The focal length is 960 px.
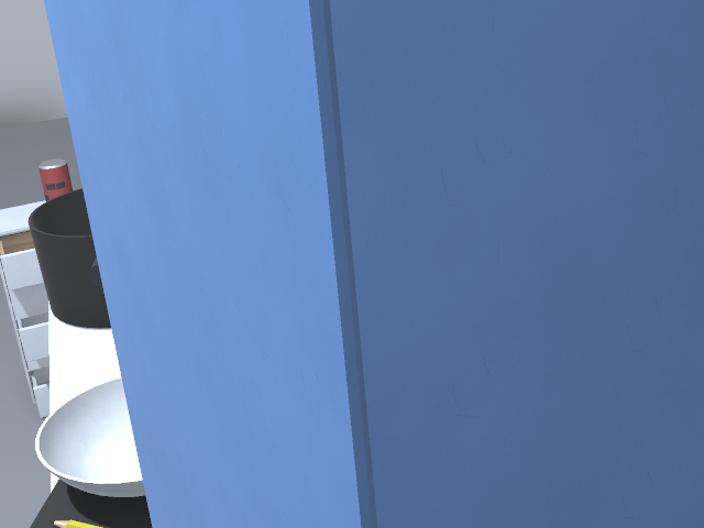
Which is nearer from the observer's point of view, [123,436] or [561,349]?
[561,349]

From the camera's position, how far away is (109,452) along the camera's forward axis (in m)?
0.855

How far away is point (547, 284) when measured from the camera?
271mm

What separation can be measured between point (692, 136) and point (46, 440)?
2.225ft

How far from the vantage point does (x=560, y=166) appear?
26.0 cm

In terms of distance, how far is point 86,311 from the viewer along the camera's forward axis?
1096 millimetres

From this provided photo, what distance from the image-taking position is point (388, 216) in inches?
9.38

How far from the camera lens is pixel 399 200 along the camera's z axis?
0.238m

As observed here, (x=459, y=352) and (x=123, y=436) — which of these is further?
(x=123, y=436)

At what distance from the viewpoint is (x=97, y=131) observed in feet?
1.491

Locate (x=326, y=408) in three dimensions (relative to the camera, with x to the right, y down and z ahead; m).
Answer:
(-0.007, 0.041, 0.272)

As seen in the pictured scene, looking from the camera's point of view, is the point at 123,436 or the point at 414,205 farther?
the point at 123,436

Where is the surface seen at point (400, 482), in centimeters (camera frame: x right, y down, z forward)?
(1.4, 6.1, 26.8)

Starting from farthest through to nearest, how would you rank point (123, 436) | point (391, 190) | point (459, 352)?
point (123, 436), point (459, 352), point (391, 190)

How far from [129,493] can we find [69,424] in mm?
131

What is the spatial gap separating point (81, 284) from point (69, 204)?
171mm

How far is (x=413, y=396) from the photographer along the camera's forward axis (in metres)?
0.261

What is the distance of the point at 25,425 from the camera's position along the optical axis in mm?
2257

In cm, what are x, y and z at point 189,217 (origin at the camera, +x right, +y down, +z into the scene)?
(-5.9, -1.7, 34.8)

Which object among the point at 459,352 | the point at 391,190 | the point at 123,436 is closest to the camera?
the point at 391,190

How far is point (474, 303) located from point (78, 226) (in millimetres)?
1040

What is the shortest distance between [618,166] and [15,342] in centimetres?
261.8

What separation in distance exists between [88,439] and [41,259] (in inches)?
12.67
